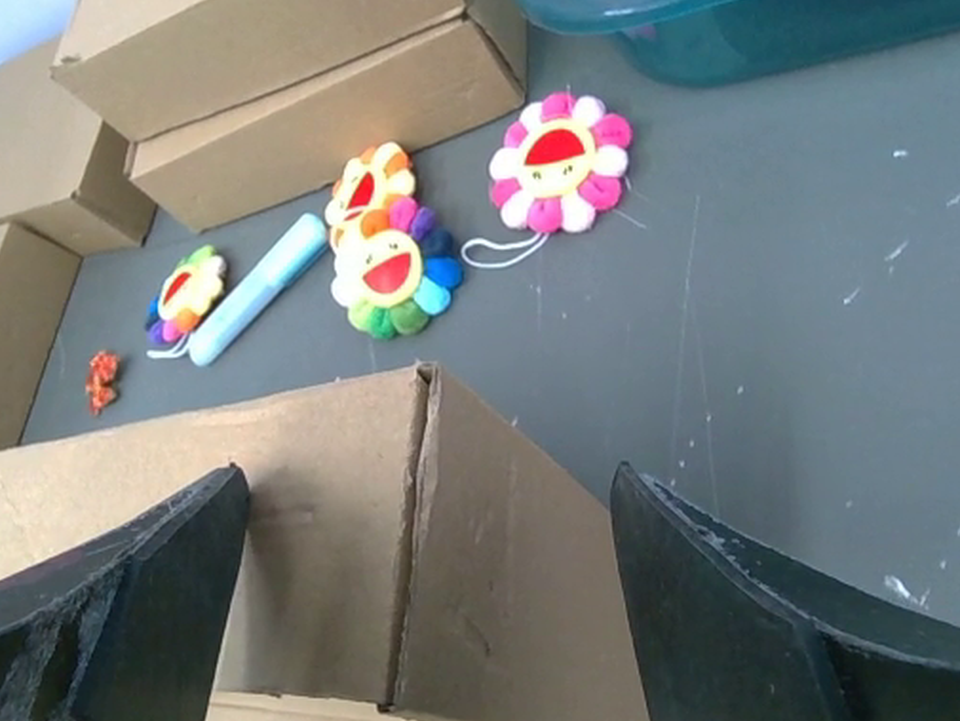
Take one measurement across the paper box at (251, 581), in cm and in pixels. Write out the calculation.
Actual size: about 5.8 cm
Endpoints: (237, 689), (277, 397)
Apparent size = sqrt((277 - 237)^2 + (689 - 397)^2) = 295 px
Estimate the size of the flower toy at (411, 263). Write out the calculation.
Actual size: about 6.9 cm
Endpoints: (348, 316), (447, 233)
Apparent size = sqrt((447 - 348)^2 + (316 - 233)^2) = 129 px
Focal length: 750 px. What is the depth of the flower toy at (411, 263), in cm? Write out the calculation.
Distance = focal length * actual size / apparent size = 750 * 6.9 / 129 = 40.1 cm
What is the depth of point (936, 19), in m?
0.281
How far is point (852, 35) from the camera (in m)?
0.293
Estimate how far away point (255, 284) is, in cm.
44.4
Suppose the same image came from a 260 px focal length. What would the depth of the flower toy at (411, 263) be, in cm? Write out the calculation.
Distance = focal length * actual size / apparent size = 260 * 6.9 / 129 = 13.9 cm
